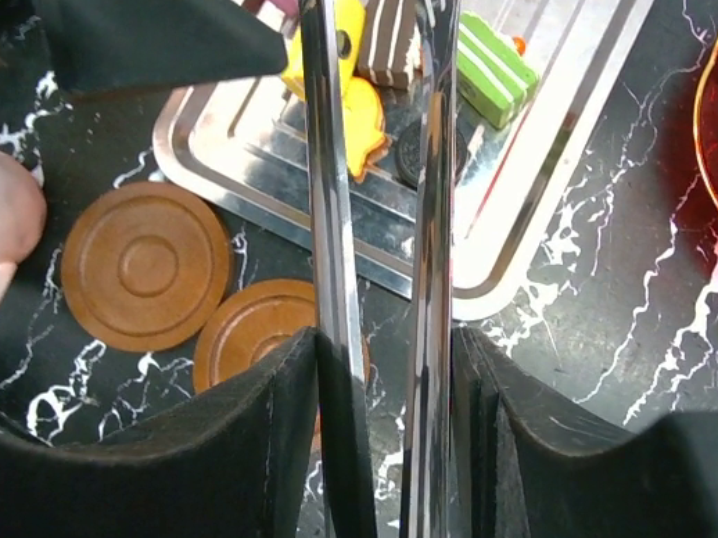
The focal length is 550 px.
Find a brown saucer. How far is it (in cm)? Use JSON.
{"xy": [147, 255], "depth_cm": 34.9}
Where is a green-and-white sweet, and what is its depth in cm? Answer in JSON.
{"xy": [495, 79], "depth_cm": 33.1}
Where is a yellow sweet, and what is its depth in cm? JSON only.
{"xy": [348, 7], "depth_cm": 33.7}
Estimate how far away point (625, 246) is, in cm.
34.5
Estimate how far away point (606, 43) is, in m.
0.358
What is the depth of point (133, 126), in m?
0.368
